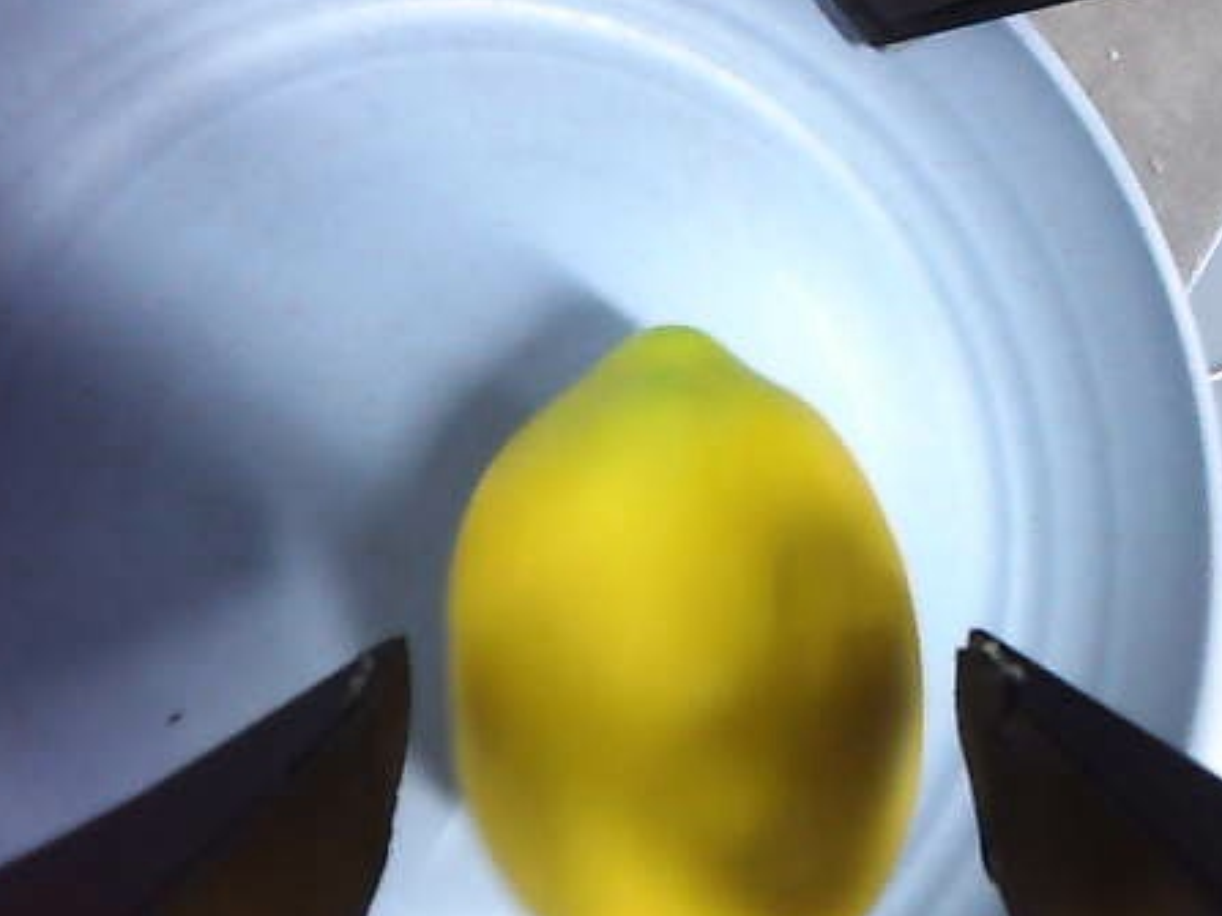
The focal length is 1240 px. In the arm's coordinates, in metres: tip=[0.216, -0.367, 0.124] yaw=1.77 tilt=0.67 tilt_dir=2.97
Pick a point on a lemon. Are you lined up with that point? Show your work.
Lemon: pixel (682, 654)
Going straight down, the gripper lands at: (685, 676)
Error right in the image ≈ -0.001 m
Error up in the image ≈ 0.002 m
Image right, in the arm's axes = (cos(yaw), sin(yaw)) = (cos(1.77), sin(1.77)) = (-0.198, 0.980)
Image up, in the arm's axes = (-sin(yaw), cos(yaw)) = (-0.980, -0.198)
Move = error right × image right + error up × image up = -0.001 × (-0.198, 0.980) + 0.002 × (-0.980, -0.198) = (-0.002, -0.001) m
Goal = tip + move = (0.216, -0.367) + (-0.002, -0.001) = (0.214, -0.368) m
Distance to move = √((-0.002)² + (-0.001)²) = 0.002 m
Lined up (within 0.02 m)? 0.002 < 0.02, so yes
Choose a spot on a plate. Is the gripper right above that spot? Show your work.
Plate: pixel (124, 315)
Going straight down, the gripper lands at: (685, 676)
Error right in the image ≈ -0.070 m
Error up in the image ≈ 0.057 m
Image right, in the arm's axes = (cos(yaw), sin(yaw)) = (cos(1.77), sin(1.77)) = (-0.198, 0.980)
Image up, in the arm's axes = (-sin(yaw), cos(yaw)) = (-0.980, -0.198)
Move = error right × image right + error up × image up = -0.070 × (-0.198, 0.980) + 0.057 × (-0.980, -0.198) = (-0.042, -0.080) m
Goal = tip + move = (0.216, -0.367) + (-0.042, -0.080) = (0.174, -0.447) m
Distance to move = √((-0.042)² + (-0.080)²) = 0.090 m
Lined up (within 0.02 m)? 0.090 ≥ 0.02, so no
